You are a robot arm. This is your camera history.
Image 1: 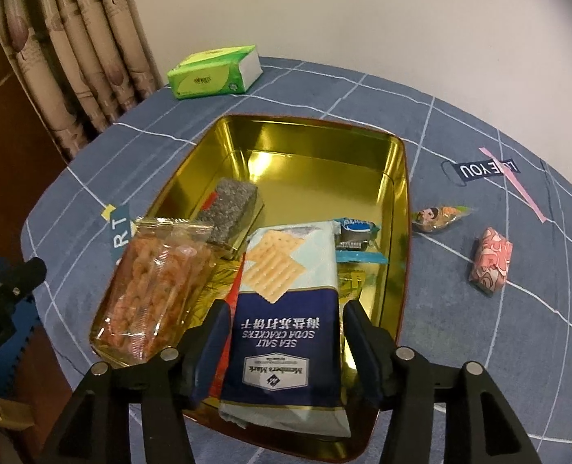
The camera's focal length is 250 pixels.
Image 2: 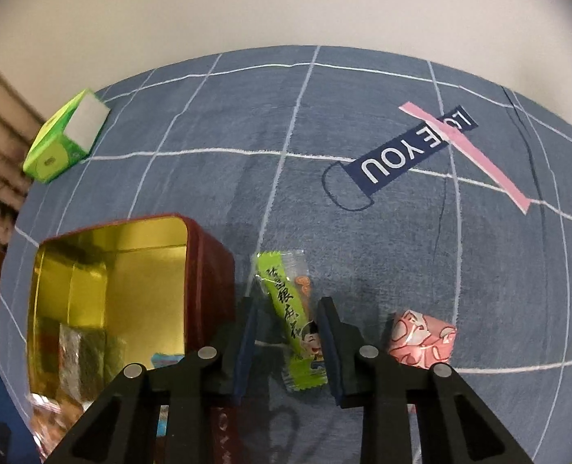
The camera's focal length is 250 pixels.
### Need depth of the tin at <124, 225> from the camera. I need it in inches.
Roughly 5 in from the viewpoint.

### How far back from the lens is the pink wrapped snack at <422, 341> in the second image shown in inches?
Maybe 4 in.

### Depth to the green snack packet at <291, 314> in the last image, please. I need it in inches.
It's about 4 in away.

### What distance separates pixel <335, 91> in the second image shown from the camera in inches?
Depth: 8 in.

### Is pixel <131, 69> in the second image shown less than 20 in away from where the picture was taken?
yes

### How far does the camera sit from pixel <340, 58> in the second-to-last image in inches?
It's 15 in away.

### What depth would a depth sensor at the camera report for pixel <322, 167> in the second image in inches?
Roughly 7 in.

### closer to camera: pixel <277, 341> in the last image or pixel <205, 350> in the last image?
Going with pixel <205, 350> in the last image.

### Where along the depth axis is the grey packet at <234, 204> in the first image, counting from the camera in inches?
Its depth is about 7 in.

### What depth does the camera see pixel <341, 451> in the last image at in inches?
Roughly 4 in from the viewpoint.

